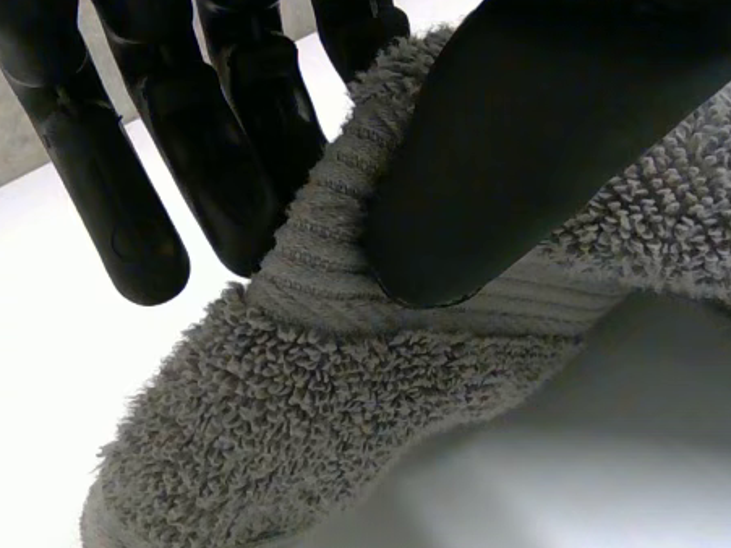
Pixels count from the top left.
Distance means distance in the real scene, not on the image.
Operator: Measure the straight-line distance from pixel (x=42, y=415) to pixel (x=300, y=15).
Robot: 21.2 inches
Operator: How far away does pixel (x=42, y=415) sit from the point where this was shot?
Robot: 10.4 inches
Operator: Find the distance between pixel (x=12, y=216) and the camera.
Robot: 19.8 inches
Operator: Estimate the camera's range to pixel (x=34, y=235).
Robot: 17.6 inches
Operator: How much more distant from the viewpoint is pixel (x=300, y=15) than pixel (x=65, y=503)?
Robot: 18.0 inches
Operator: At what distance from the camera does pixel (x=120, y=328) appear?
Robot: 11.9 inches
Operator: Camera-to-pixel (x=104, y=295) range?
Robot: 13.1 inches
